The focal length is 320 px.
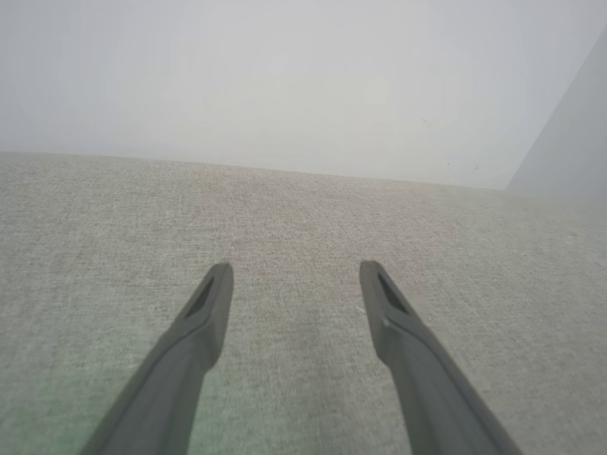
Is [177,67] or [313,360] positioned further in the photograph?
[177,67]

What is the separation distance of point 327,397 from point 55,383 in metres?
0.096

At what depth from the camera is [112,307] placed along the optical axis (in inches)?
5.27

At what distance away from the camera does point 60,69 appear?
330 mm

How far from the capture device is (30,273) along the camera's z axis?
0.464 feet

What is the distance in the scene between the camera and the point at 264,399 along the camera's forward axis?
4.52 inches

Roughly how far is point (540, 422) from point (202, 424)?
0.126 m

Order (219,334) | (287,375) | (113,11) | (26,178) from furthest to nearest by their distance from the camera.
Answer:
1. (113,11)
2. (26,178)
3. (287,375)
4. (219,334)

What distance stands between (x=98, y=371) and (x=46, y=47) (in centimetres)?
37.0

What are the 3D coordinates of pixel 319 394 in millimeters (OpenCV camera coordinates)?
(6, 61, 119)

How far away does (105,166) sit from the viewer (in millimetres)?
226

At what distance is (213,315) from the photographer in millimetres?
83

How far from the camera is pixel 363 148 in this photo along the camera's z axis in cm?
51.7

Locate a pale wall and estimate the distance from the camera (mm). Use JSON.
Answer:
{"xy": [276, 71], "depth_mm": 406}

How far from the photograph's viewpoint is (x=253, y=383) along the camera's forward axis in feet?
0.388

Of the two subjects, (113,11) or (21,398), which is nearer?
(21,398)

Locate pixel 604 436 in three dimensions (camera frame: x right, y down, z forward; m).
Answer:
(0.118, 0.082, 0.120)

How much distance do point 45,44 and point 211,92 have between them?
176 millimetres
